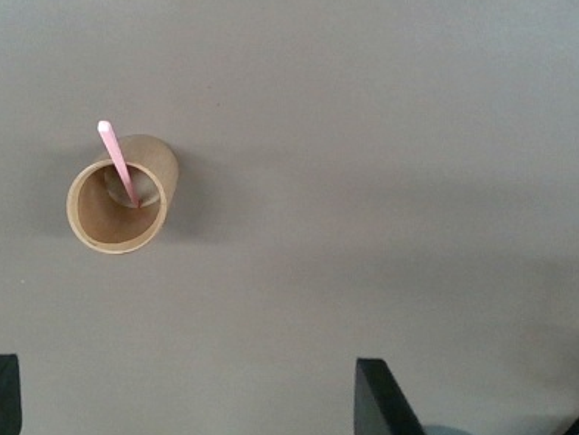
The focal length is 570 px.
the tan cup distance to camera = 20.1 inches.
vertical aim offset for the pale-pink chopstick, gripper frame = Up by 1.0 inches.
the pale-pink chopstick camera distance = 17.3 inches.
the tan cup horizontal offset from tool tip = Left by 3.6 inches.
